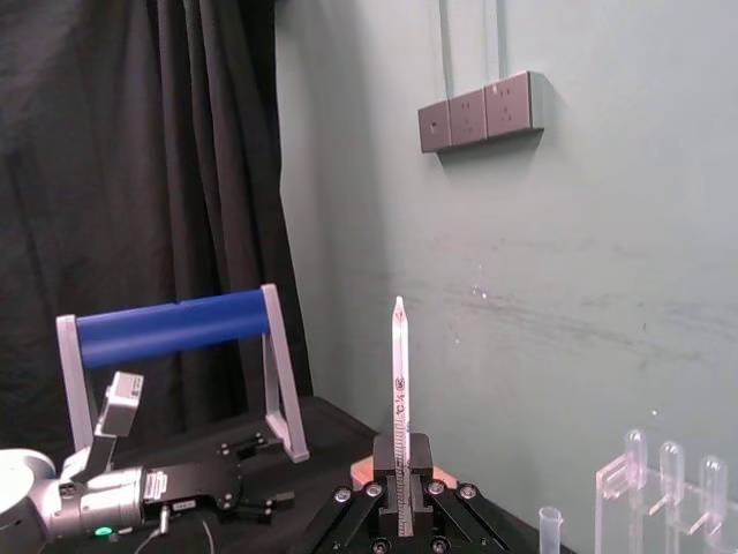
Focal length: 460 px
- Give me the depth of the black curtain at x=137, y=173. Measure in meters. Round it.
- 1.17 m
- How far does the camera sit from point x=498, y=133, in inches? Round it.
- 30 in
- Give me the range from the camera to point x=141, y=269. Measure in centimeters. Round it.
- 120 cm
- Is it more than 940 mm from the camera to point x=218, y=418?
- yes
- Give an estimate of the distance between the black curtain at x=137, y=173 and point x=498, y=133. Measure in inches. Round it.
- 36 in
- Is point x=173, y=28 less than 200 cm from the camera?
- yes
